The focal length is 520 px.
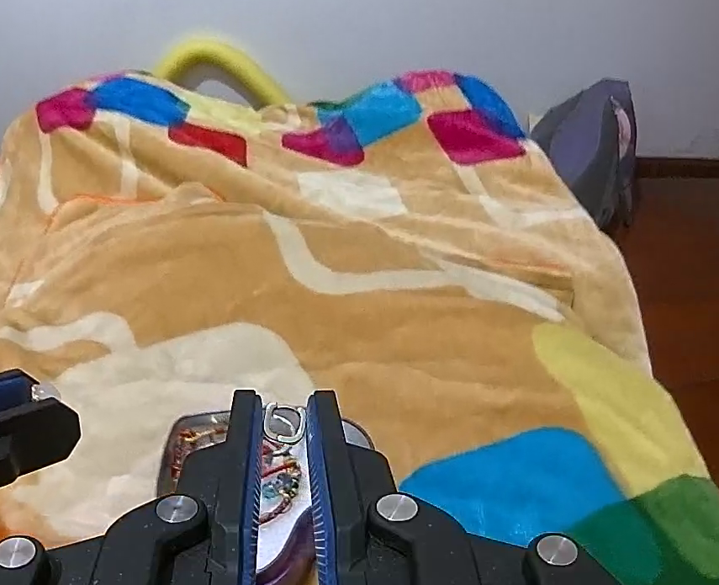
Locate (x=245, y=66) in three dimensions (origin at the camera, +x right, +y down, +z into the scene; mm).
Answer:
(-296, -614, 1296)

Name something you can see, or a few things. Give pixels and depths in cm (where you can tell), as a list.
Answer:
- box (199, 423): 23.6 cm
- backpack (594, 144): 121.3 cm
- small silver ring (283, 421)

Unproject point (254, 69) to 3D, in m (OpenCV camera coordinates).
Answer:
(-0.273, -0.611, 1.312)

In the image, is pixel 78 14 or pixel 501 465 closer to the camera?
pixel 501 465

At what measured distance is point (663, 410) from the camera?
265 mm

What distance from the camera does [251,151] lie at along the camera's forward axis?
2.157 feet

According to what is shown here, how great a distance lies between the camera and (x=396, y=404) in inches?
10.46

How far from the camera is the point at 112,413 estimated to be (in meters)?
0.27

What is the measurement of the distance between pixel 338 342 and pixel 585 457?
156mm

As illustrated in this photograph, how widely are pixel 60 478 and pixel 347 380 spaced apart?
0.17m

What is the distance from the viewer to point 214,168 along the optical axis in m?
0.55

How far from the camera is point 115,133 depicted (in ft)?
1.86

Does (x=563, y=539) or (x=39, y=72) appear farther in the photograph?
(x=39, y=72)

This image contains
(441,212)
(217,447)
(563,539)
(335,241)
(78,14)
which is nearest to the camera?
(563,539)

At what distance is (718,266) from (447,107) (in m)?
1.08

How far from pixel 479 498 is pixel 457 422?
0.04m

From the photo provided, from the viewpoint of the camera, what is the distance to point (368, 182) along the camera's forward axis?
2.048ft

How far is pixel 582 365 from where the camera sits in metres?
0.28
